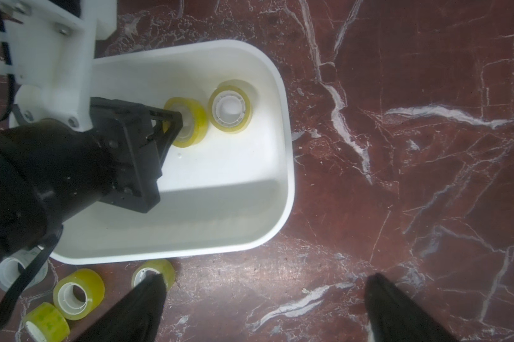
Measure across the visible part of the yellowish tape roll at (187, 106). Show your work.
Real size ≈ 4.8 cm
Edges: (182, 97), (193, 144)
Apparent size = √((193 − 182)² + (144 − 97)²) = 48 px
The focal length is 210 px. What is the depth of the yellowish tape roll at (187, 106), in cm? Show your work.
Depth = focal length × real size ÷ apparent size = 210 × 4.8 ÷ 48 = 21.0 cm
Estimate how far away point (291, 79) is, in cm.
23.7
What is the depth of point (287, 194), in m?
0.177
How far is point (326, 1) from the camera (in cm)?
23.1
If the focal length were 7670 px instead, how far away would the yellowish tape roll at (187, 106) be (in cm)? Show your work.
Depth = focal length × real size ÷ apparent size = 7670 × 4.8 ÷ 48 = 767.0 cm
